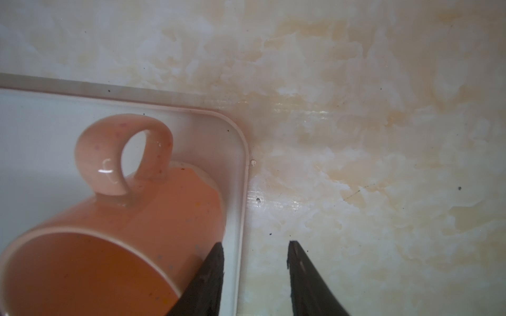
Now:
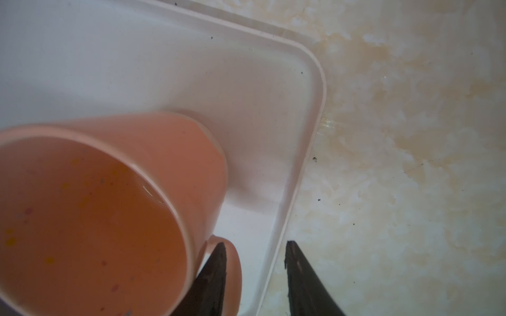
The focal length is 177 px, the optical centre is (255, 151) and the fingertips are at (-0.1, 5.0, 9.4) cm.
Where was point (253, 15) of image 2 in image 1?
[176, 88]
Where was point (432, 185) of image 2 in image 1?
[373, 208]
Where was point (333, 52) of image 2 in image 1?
[253, 107]
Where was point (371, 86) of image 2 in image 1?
[295, 130]
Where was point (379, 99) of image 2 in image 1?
[304, 140]
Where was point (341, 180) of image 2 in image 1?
[287, 214]
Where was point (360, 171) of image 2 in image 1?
[302, 204]
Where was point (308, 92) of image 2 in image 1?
[237, 146]
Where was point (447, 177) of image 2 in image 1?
[386, 198]
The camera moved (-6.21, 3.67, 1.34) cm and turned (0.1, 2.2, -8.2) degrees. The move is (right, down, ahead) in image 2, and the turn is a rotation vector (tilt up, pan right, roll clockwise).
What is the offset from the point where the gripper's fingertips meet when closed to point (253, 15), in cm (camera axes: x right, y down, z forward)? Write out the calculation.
In image 1: (176, 88)
Lens distortion: small
With the camera's turn undone = (176, 88) rotated by (-0.1, -2.2, 8.2) degrees = (178, 76)
Parallax in x = 178 - 253 = -75 px
Pixels from centre = 178 - 255 = -77 px
Depth = (focal length × move right - pixels from centre × move ahead) / parallax = (177 × (-6.21) - (-77) × 1.34) / (-75) = (-1099.17 - (-103.18)) / (-75) = -995.99 / (-75) = 13.3 cm
Right of the camera ≈ -0.1 cm
Down from the camera ≈ -9.6 cm
Offset = (right, down, depth) - fingertips = (-0.1, -9.6, 13.3) - (-0.1, 5.0, 9.4) = (0.0, -14.6, 3.9) cm
Between the fingers? no
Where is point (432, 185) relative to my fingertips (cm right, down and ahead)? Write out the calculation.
In image 1: (373, 208)
Lens distortion: small
With the camera's turn undone = (373, 208) rotated by (-0.1, -2.2, 8.2) degrees = (354, 222)
Parallax in x = 354 - 432 = -78 px
Pixels from centre = 354 - 255 = 99 px
Depth = (focal length × move right - pixels from centre × move ahead) / parallax = (177 × (-6.21) - 99 × 1.34) / (-78) = (-1099.17 - 132.66) / (-78) = -1231.83 / (-78) = 15.8 cm
Right of the camera = (x - centre x) × depth / focal length = (432 - 255) × 15.8 / 177 = 15.8 cm
Down from the camera = (y - centre y) × depth / focal length = (185 - 151) × 15.8 / 177 = 3.0 cm
Offset = (right, down, depth) - fingertips = (15.8, 3.0, 15.8) - (-0.1, 5.0, 9.4) = (15.9, -2.0, 6.4) cm
Between the fingers? no
